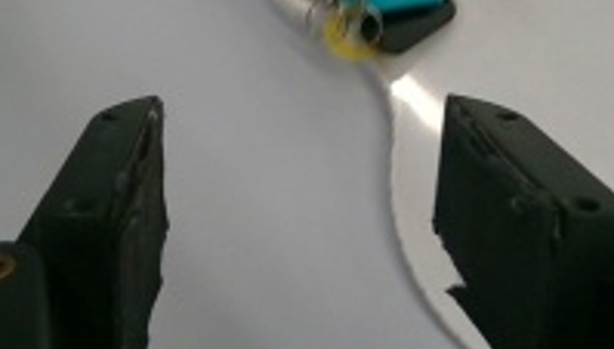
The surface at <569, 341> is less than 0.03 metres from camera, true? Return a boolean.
False
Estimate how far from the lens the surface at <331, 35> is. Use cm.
About 27.6 centimetres
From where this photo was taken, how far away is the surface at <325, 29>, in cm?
About 28.2 centimetres
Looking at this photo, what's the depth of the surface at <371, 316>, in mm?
About 279 millimetres
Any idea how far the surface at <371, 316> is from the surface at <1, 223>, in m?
About 0.169 metres
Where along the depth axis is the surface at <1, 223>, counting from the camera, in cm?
About 29.8 centimetres
